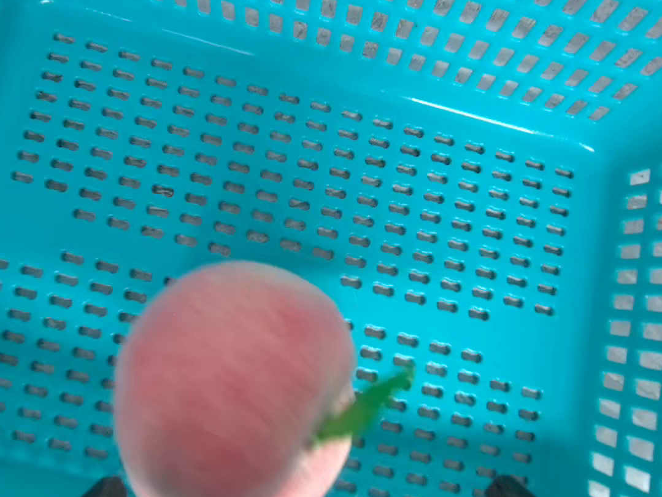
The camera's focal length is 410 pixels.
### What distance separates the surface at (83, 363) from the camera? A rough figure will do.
about 17 centimeters

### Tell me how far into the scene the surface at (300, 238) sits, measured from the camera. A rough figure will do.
about 18 centimeters

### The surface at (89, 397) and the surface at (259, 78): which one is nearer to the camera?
the surface at (89, 397)

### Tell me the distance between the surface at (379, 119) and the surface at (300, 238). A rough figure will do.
about 6 centimeters

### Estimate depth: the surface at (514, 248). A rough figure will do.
about 19 centimeters

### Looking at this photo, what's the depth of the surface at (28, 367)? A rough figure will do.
about 16 centimeters

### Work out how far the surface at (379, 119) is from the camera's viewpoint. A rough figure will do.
about 20 centimeters

